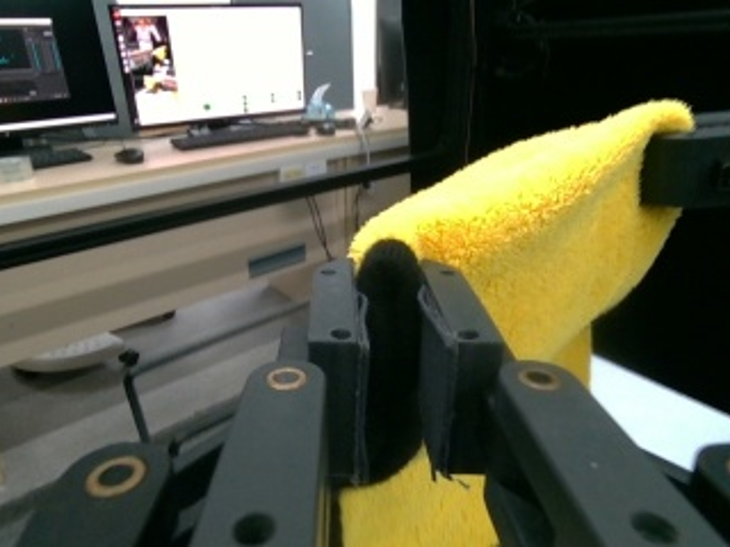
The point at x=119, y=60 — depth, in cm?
~142.1 cm
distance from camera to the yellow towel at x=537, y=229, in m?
~0.136 m
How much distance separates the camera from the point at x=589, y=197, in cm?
~14.7 cm
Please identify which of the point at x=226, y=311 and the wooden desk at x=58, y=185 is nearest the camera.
the wooden desk at x=58, y=185
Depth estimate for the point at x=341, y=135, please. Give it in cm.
~159.8 cm
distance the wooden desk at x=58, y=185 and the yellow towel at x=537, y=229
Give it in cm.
~125.8 cm
